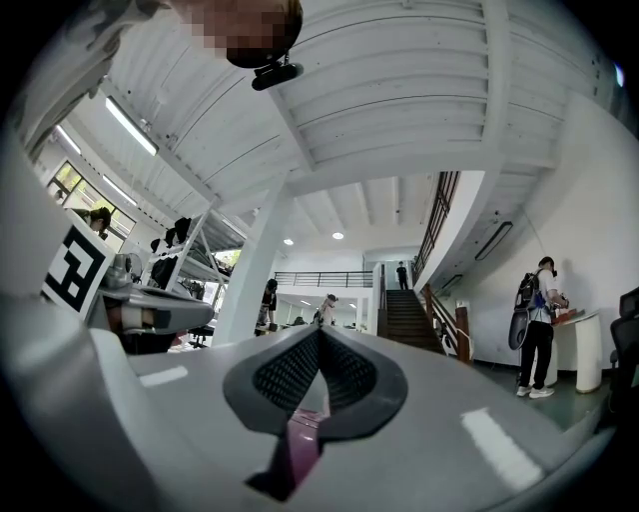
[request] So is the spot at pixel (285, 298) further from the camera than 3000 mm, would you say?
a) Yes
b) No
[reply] a)
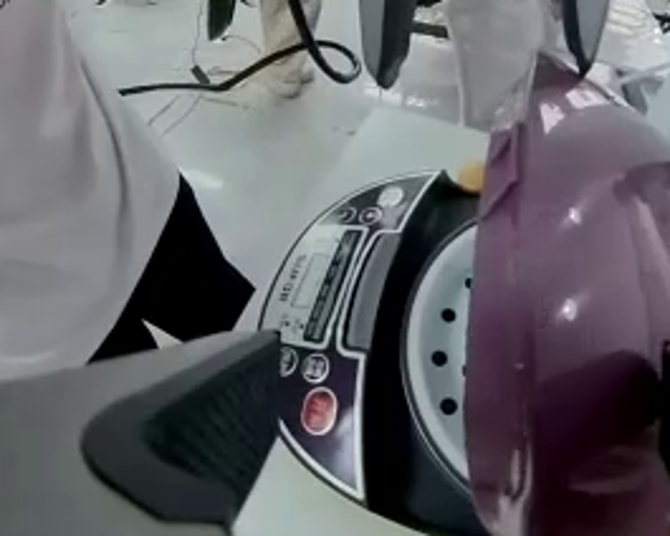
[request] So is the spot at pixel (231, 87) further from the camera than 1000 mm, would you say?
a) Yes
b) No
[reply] a)
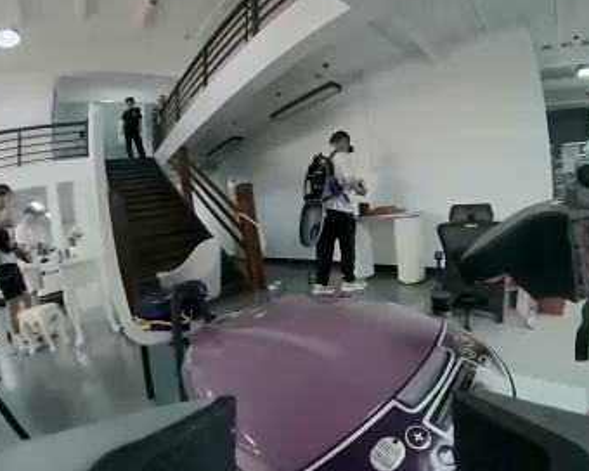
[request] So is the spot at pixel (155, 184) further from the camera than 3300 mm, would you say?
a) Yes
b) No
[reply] a)
